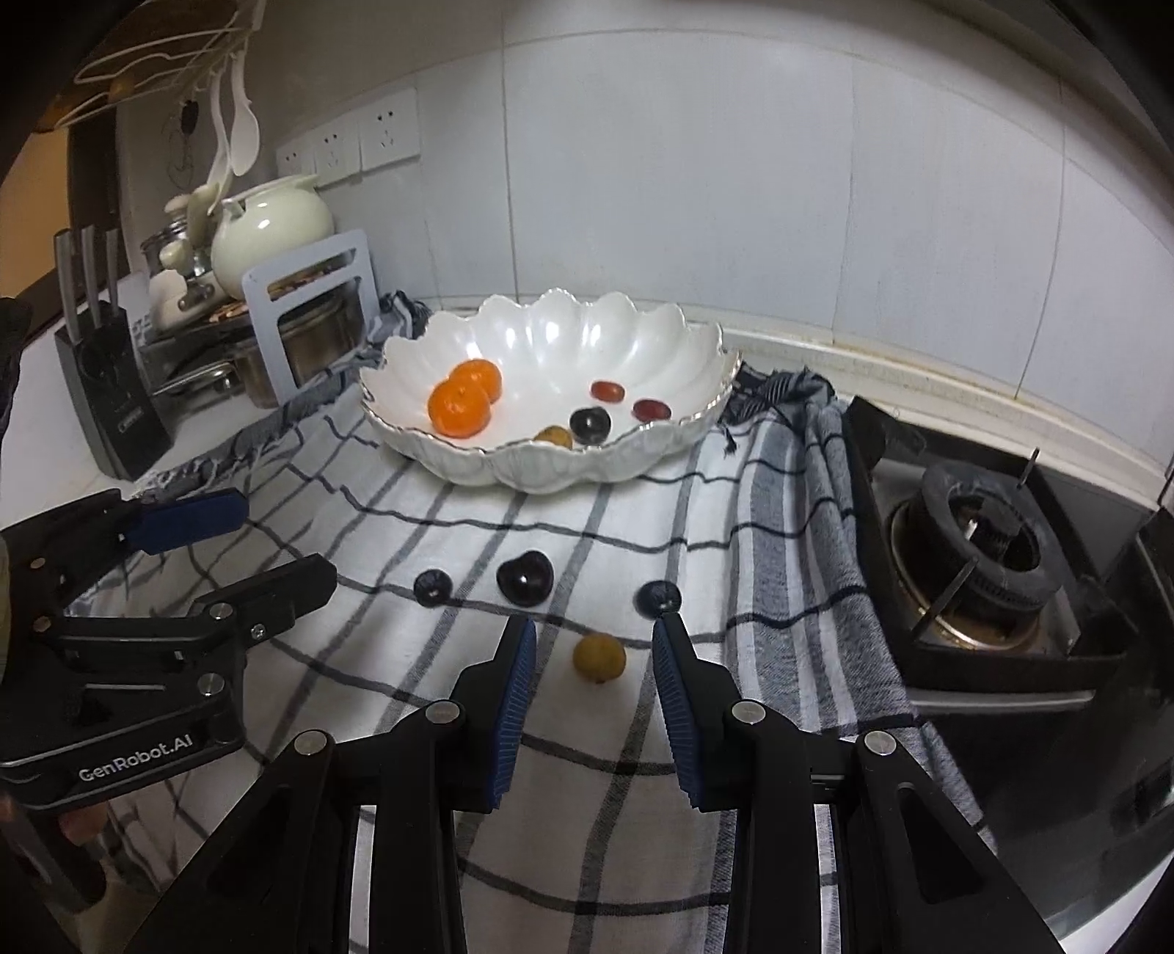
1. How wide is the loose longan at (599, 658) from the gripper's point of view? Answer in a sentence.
The loose longan at (599, 658) is roughly 2.4cm across.
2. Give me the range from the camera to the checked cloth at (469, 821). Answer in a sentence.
From where the picture was taken, the checked cloth at (469, 821) is about 14.3cm away.
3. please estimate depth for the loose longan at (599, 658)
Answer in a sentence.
From the viewpoint of this photo, the loose longan at (599, 658) is 18.7cm away.
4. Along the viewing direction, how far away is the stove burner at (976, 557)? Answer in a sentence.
From the lens, the stove burner at (976, 557) is about 17.1cm away.
